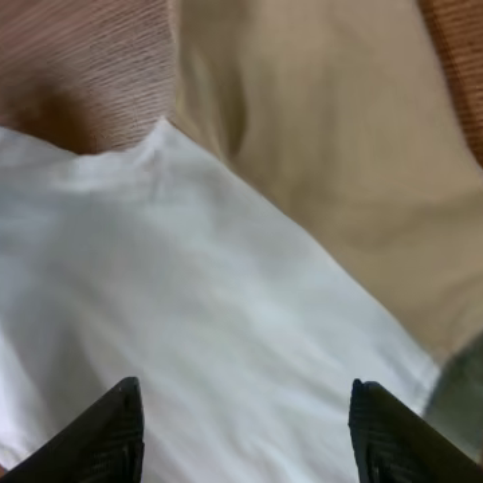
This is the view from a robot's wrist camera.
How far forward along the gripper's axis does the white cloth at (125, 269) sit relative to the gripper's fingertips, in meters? 0.102 m
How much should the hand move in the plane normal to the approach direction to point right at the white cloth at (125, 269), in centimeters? Left: 6.0 cm / down: 2.3 cm
